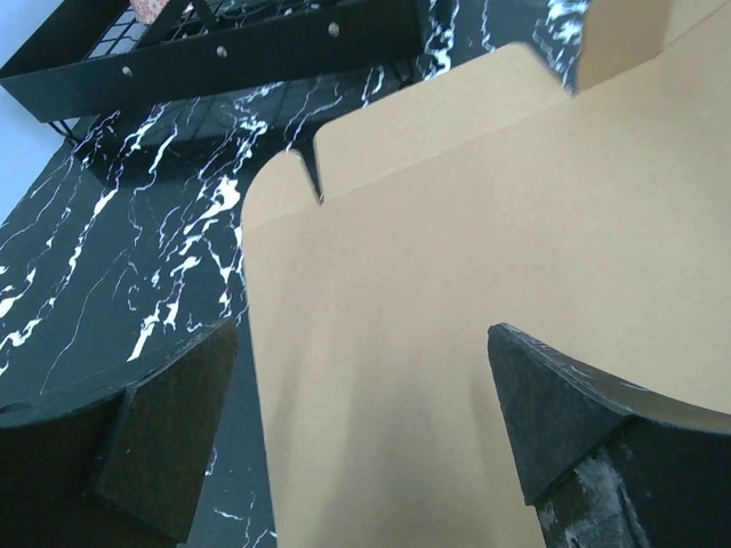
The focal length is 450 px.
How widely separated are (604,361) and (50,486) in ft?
0.632

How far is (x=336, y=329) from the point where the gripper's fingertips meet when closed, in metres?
0.091

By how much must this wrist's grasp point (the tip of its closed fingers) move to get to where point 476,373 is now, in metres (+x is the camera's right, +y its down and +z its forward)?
(0.052, 0.024, 0.054)

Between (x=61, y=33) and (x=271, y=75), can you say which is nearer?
(x=271, y=75)

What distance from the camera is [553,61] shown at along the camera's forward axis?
0.319 meters

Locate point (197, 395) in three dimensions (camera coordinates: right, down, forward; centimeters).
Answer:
(-4.5, 3.1, 11.8)

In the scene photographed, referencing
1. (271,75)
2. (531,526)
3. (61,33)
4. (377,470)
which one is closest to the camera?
(531,526)

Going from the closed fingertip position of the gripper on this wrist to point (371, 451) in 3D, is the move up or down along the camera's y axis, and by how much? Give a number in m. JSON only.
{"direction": "down", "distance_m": 0.059}

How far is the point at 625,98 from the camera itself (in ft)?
0.846

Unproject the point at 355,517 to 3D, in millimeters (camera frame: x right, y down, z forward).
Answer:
(-5, 102, 187)

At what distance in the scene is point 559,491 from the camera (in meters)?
0.097

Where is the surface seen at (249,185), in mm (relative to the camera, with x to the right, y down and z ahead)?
(-89, -70, 336)

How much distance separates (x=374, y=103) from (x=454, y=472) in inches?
10.27

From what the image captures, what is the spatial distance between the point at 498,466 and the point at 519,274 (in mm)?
91

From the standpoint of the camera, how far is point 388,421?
0.671ft

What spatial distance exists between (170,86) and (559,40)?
0.319m

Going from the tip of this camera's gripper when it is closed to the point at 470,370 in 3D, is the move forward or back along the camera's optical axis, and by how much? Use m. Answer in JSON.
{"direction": "forward", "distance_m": 0.056}

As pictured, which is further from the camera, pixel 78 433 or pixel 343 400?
pixel 343 400

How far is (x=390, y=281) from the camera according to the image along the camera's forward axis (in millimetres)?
244

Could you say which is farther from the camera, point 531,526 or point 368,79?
point 368,79

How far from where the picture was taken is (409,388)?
210 mm

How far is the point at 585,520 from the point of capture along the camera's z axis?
86 millimetres

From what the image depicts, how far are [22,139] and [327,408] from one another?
441 millimetres

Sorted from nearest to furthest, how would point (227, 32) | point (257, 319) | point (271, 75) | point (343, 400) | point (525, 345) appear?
point (525, 345), point (343, 400), point (257, 319), point (227, 32), point (271, 75)

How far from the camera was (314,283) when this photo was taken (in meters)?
0.260

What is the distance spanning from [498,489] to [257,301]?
16.5 centimetres

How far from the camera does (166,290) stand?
298 millimetres
